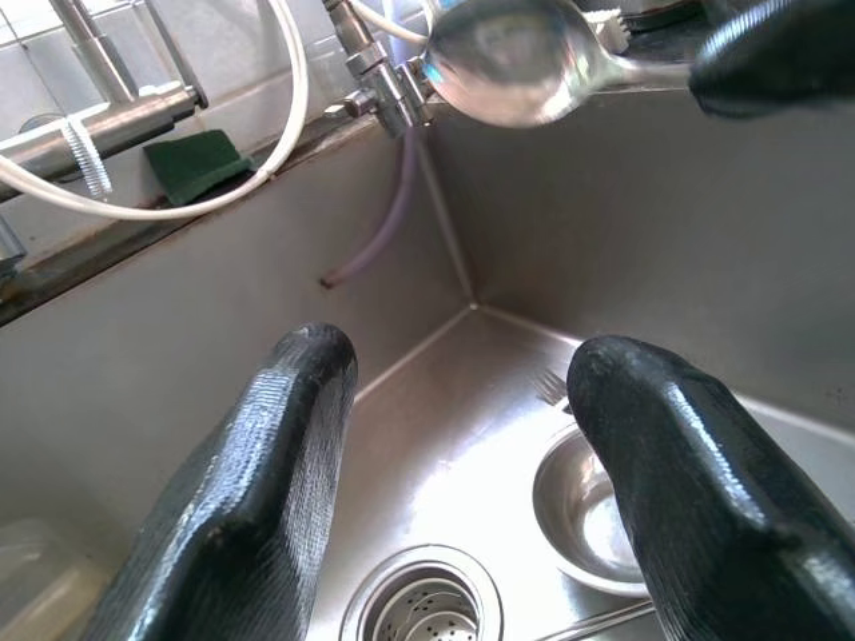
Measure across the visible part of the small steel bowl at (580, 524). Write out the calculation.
True span ≈ 9.5 cm
Endpoints: (554, 445), (603, 590)
Span in the image = √((603 - 554)² + (590 - 445)²) = 153 px
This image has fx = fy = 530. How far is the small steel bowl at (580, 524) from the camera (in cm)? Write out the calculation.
Depth = focal length × true span / span in the image = 530 × 9.5 / 153 = 32.9 cm
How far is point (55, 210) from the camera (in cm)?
35.0
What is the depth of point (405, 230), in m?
0.498
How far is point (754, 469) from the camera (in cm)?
6.0
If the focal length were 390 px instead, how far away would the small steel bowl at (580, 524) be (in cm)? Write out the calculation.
Depth = focal length × true span / span in the image = 390 × 9.5 / 153 = 24.2 cm
